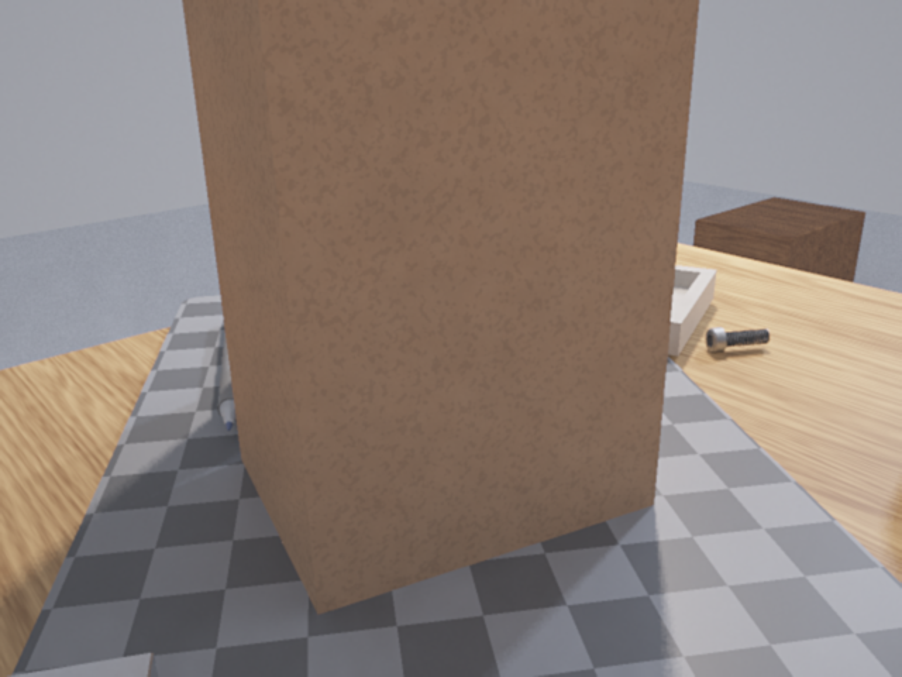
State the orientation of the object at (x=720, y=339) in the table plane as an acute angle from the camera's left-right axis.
About 10 degrees.
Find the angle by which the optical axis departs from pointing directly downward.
About 68 degrees.
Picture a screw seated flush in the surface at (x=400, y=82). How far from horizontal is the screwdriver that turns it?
About 0 degrees.
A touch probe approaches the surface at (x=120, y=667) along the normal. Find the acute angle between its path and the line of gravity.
About 0 degrees.
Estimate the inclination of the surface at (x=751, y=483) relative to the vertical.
About 90 degrees.
